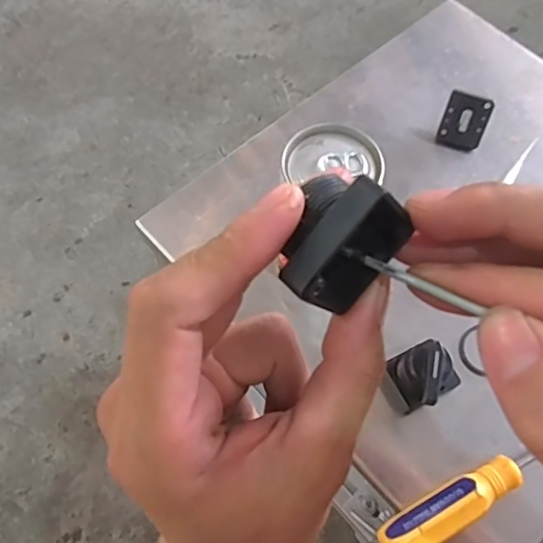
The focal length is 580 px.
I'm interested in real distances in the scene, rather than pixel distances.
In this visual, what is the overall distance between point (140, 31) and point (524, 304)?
1023 millimetres

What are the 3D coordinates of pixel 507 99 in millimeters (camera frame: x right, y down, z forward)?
(186, -136, 454)

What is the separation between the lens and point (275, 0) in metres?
1.056

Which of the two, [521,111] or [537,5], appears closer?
[521,111]

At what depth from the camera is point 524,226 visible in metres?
0.150

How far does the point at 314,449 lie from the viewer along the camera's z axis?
169 millimetres

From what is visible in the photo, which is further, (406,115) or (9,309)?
(9,309)

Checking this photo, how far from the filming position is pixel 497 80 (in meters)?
0.462

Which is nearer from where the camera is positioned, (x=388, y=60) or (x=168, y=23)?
(x=388, y=60)

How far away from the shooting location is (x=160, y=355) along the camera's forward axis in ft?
0.469

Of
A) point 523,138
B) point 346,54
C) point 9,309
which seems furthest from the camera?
point 346,54

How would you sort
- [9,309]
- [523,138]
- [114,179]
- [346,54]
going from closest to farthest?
[523,138], [9,309], [114,179], [346,54]

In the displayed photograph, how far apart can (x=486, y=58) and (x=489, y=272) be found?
0.387m

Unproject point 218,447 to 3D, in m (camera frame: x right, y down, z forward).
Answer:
(-0.015, 0.049, 0.160)

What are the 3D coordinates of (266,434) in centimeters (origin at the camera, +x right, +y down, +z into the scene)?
(-0.1, 4.9, 17.4)

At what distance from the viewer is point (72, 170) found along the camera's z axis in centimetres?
87.3

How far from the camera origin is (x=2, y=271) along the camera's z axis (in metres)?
0.804

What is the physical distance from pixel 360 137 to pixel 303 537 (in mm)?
198

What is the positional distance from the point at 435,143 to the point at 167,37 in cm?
72.8

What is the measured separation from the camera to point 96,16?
3.451 feet

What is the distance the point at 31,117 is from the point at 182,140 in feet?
0.830

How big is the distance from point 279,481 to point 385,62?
392 millimetres

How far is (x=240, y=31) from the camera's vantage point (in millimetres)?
1017
